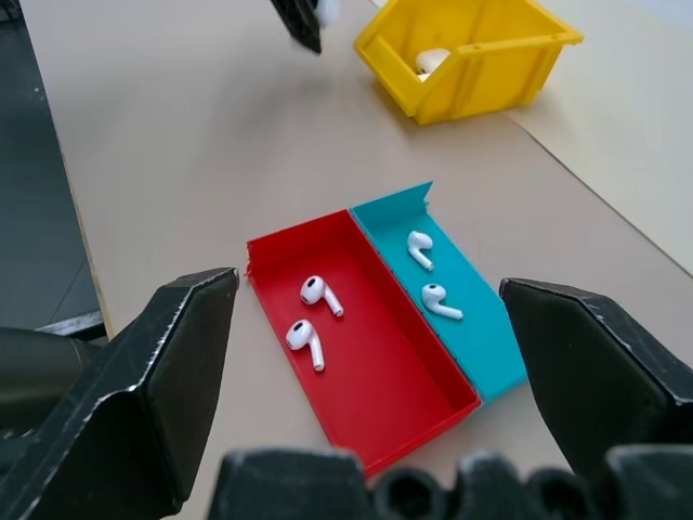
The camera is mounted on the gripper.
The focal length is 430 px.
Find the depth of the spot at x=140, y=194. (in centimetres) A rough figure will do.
32

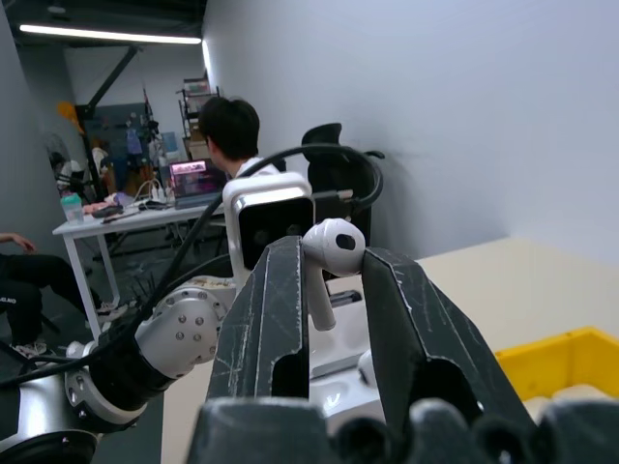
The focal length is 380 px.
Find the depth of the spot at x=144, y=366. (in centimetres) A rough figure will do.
27

